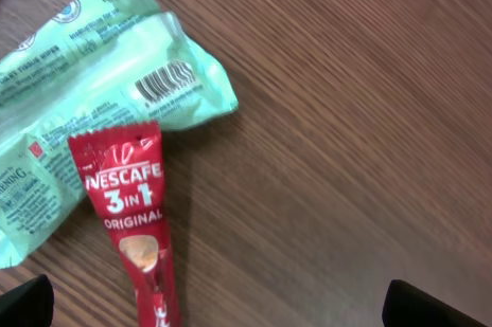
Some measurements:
### What's the forward offset of the teal packet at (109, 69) from the fingertips along the tool axis, in centimetres? Reply in plain English.
6.7 cm in the pointing direction.

### How far laterally do the gripper fingers have to travel to be aligned with the teal packet, in centimetres? Reply in plain English.
Just about 4.3 cm left.

